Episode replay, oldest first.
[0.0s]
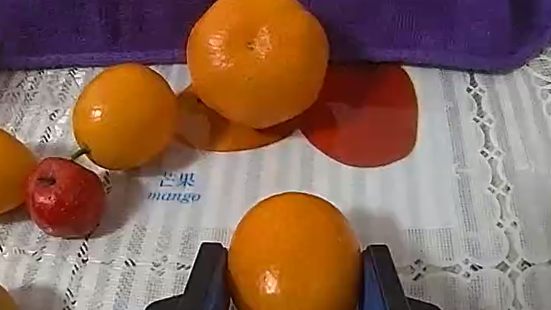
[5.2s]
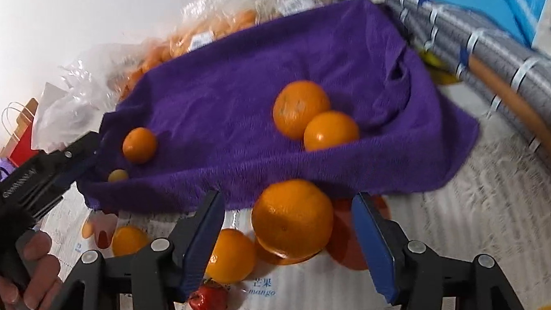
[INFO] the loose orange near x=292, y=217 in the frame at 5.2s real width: 42 millimetres
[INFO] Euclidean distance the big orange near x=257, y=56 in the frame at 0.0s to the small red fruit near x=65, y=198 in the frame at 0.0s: 68 millimetres
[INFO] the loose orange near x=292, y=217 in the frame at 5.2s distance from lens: 114 millimetres
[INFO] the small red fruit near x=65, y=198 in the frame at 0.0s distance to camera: 134 millimetres
